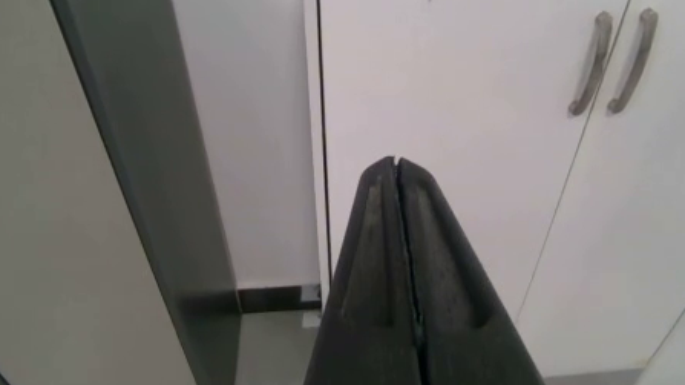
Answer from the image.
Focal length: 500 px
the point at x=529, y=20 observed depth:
40.7 centimetres
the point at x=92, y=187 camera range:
43.2 centimetres
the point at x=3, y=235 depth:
46.4 centimetres
